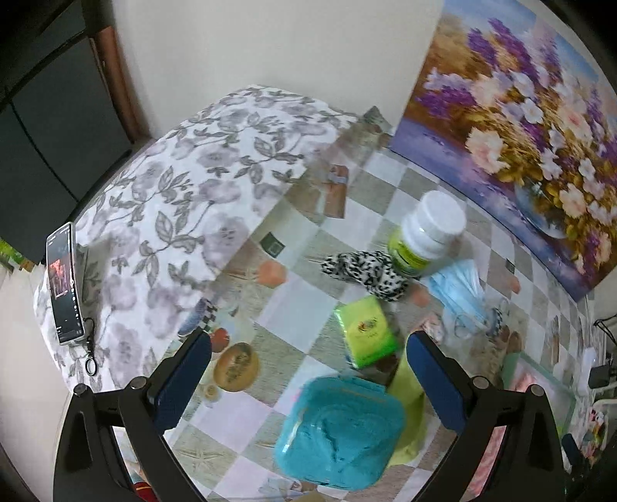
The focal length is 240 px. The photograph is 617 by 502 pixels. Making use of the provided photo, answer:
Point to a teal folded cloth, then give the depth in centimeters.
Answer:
[339,432], 12.6 centimeters

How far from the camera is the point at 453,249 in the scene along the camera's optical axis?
0.974ft

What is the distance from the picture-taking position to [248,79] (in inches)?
18.66

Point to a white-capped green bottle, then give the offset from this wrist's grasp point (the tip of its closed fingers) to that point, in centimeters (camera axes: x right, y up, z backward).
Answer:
(424, 235), offset (11.1, 6.3, -7.3)

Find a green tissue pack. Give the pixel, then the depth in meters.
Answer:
(366,331), 0.221 meters

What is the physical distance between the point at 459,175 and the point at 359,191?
0.196 m

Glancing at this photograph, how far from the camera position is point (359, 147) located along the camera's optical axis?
35.4cm

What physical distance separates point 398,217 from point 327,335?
0.623 feet

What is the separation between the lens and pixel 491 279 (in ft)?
0.921

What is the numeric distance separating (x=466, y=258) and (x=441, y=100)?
0.824 ft

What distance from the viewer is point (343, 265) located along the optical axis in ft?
0.740

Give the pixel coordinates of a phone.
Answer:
[64,285]

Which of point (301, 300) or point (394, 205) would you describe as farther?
point (394, 205)

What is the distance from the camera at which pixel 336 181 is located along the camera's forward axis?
0.318 m

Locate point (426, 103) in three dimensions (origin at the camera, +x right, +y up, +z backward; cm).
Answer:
(19.1, 25.9, -27.8)

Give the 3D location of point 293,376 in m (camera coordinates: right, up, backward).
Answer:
(-0.014, -0.112, -0.221)

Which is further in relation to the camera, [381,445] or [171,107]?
[171,107]

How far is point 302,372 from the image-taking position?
0.734ft

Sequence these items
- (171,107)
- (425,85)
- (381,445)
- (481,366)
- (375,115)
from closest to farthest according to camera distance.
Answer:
(381,445) → (481,366) → (425,85) → (375,115) → (171,107)

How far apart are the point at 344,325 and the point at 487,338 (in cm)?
21.8

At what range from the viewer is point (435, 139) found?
313 mm

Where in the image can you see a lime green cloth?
(408,402)

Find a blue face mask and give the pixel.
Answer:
(462, 297)
